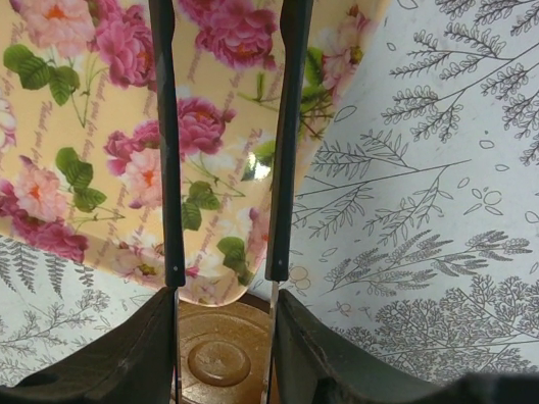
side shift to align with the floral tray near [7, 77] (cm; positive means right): -10
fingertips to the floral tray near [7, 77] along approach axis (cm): 11
